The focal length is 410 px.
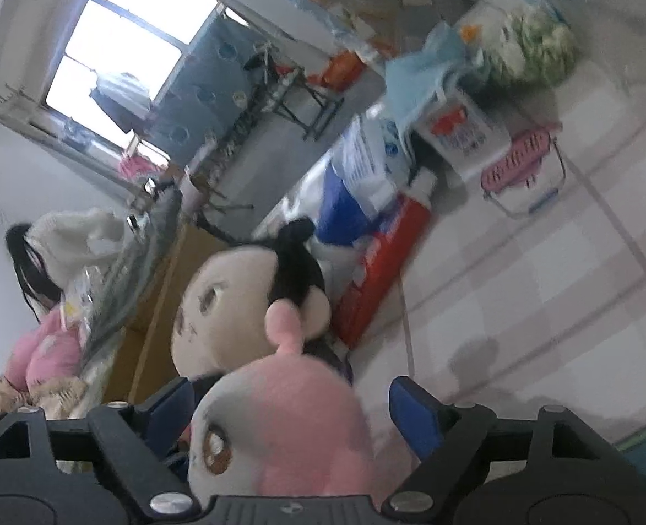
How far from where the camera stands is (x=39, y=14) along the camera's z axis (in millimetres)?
2480

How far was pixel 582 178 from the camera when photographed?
0.194 meters

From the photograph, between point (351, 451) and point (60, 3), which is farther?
point (60, 3)

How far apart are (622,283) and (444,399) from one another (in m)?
0.109

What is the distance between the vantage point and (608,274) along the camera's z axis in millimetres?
156

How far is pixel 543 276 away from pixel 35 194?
369.1 cm

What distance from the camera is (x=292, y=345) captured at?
0.601 feet

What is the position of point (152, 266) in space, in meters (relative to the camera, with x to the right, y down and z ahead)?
(-0.523, 0.009, 1.190)

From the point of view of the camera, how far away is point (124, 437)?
70 mm

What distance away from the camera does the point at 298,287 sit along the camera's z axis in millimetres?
282

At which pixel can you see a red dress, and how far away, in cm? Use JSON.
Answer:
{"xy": [229, 312], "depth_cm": 27.4}

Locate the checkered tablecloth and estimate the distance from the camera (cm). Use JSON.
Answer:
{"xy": [570, 268], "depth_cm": 17.7}

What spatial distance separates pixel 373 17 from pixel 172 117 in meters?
3.705

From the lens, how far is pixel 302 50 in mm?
2299

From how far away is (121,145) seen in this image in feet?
12.575

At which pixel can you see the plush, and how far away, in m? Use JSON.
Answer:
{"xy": [295, 422], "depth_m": 0.133}

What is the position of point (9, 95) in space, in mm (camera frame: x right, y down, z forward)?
(-3061, -1736, 2963)

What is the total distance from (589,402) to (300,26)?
255.2cm

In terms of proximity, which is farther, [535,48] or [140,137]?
[140,137]

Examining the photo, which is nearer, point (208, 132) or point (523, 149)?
point (523, 149)
